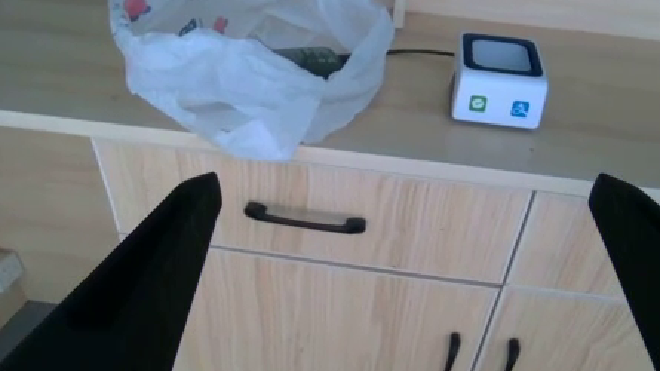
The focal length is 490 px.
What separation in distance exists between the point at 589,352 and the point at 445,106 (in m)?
0.339

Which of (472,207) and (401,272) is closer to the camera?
(472,207)

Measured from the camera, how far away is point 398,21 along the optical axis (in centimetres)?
75.5

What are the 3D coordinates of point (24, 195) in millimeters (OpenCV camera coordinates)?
(-714, 26, 1230)

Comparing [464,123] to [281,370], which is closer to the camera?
[464,123]

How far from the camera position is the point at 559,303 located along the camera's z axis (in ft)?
1.697

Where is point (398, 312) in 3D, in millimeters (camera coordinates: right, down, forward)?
(83, 151, 569)

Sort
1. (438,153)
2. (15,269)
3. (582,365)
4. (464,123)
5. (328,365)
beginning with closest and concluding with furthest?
(438,153) → (464,123) → (582,365) → (328,365) → (15,269)

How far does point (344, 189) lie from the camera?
1.593ft

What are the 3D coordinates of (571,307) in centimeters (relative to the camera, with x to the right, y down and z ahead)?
(26.9, 13.6, 51.7)

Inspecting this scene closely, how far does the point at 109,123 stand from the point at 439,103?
0.340 m

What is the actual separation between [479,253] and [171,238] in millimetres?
442

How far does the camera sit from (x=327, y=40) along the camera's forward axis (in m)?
0.611

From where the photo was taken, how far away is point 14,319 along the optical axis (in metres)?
1.436

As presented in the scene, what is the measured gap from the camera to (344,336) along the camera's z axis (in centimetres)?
61.1

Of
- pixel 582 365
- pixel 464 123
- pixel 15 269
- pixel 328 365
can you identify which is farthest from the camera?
pixel 15 269

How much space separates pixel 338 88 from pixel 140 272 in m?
0.385

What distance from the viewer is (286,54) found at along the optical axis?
554 millimetres

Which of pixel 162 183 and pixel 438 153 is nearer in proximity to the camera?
pixel 438 153

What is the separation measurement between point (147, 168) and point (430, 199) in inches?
11.25

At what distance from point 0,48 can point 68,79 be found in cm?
13.9

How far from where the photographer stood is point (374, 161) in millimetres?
456

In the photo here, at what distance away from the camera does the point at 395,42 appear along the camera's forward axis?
2.347 ft
